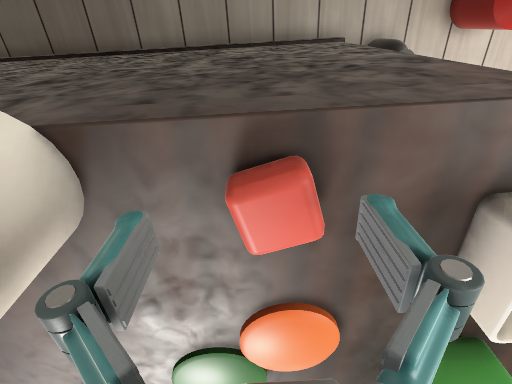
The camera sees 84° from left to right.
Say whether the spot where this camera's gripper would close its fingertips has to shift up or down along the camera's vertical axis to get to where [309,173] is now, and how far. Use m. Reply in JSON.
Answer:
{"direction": "up", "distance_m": 0.025}

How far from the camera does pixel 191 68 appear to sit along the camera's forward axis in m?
0.471

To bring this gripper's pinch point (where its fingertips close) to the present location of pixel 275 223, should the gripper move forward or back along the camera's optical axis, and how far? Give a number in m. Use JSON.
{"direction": "forward", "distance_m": 0.023}

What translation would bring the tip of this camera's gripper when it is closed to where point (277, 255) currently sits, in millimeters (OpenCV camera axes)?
(16, 32, 75)

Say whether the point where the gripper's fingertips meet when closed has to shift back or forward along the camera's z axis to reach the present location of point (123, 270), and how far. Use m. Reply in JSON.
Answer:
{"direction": "back", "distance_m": 0.032}

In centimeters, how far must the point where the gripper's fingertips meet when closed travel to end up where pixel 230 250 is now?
7.9

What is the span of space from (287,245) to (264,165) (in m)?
0.049

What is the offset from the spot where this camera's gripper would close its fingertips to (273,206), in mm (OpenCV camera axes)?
(10, -7, 17)

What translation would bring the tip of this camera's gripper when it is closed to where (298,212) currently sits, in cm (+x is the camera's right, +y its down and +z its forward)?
(2.3, -0.4, 1.9)

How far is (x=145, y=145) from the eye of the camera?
0.540 ft

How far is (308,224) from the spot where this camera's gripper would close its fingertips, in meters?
0.038

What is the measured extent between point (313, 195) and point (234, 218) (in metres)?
0.045

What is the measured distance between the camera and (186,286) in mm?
225

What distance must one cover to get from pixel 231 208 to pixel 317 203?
47mm

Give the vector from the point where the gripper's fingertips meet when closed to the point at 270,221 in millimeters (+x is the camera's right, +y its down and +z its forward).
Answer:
(8, 1, 22)

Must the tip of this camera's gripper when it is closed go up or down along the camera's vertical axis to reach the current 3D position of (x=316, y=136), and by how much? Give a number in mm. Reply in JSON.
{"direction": "up", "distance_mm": 47}

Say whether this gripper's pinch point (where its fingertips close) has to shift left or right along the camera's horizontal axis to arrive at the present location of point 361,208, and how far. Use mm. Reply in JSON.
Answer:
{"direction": "right", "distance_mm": 47}

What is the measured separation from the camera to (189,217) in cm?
19.1

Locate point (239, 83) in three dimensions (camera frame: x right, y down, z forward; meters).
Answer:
(-0.019, -0.124, 0.325)

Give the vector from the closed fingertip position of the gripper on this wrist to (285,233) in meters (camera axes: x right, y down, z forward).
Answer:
(0.017, 0.009, 0.026)
